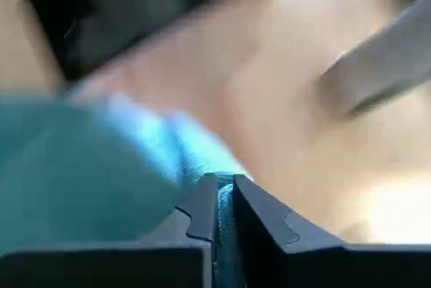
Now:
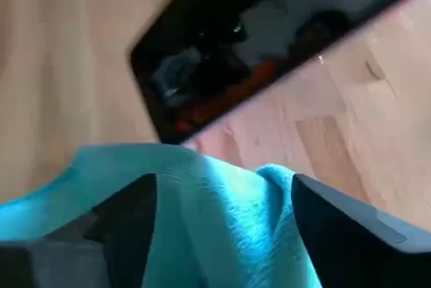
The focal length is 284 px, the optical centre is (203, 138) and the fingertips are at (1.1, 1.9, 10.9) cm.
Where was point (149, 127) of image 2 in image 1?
[54, 72]
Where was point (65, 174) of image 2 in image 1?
out of view
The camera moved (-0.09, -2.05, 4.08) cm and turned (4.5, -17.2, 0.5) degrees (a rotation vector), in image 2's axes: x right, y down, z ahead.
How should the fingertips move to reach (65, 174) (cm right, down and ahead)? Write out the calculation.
Match in image 1: out of view, so can't triangulate
Depth: about 16.7 cm
Right of the camera = (x - centre x) * depth / focal length = (65 - 203) * 16.7 / 284 = -8.1 cm
Down from the camera = (y - centre y) * depth / focal length = (174 - 138) * 16.7 / 284 = 2.1 cm
Offset = (right, down, depth) - fingertips = (-8.1, 2.1, 16.7) - (1.1, 1.9, 10.9) = (-9.2, 0.2, 5.8) cm
Between the fingers? no
